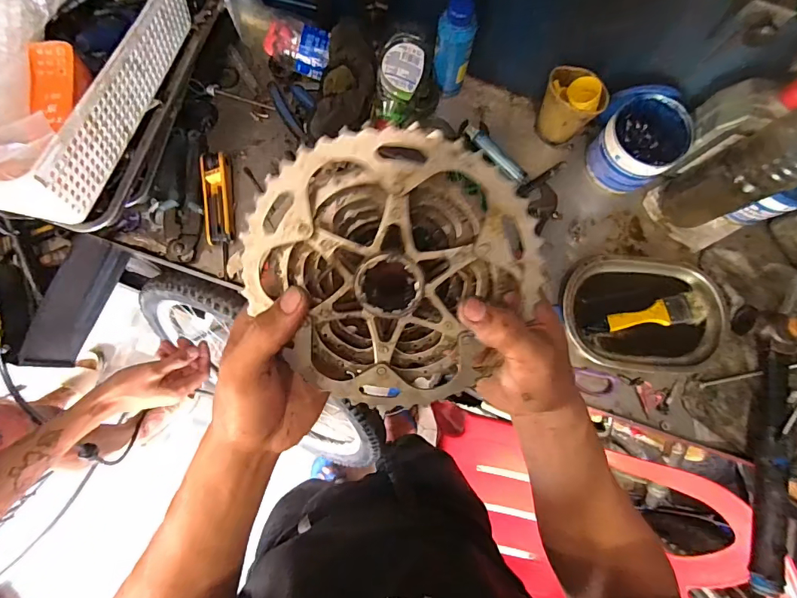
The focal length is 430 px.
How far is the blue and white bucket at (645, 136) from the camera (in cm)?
59.7
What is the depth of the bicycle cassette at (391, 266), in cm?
27.9
